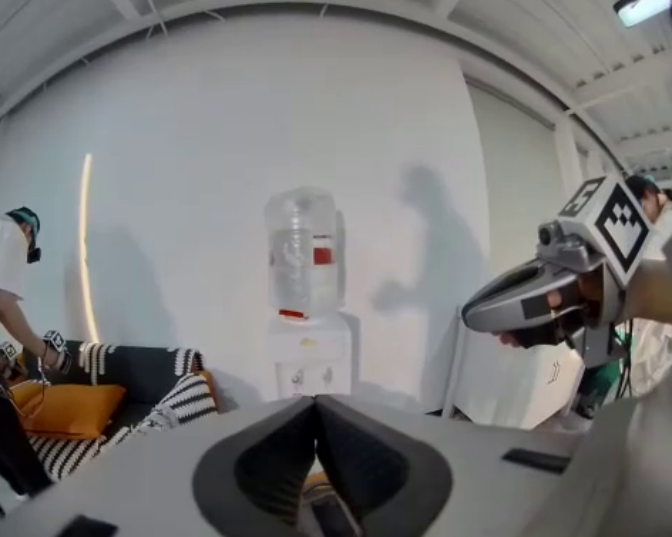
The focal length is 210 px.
Report the depth value at the point at [303, 343]. Tell me briefly.
Answer:
Around 65.6 centimeters.
Estimate the camera's range to the point at [235, 231]. Tell me briefly.
Answer:
I'd say 88.1 centimeters.
I'd like the distance from the camera to the point at [322, 322]. Tell me briefly.
Answer:
The depth is 73.1 centimeters.
what is distance of the point at [312, 287] to the camera
Tell me briefly.
Answer:
The camera is 69.9 centimeters from the point at [312, 287].
What's the distance from my viewpoint to the point at [369, 184]? Tell me briefly.
Answer:
It's about 100.3 centimeters away.
If I'm looking through this camera, how far away is the point at [181, 133]? Tell me briefly.
Answer:
Around 80.0 centimeters.
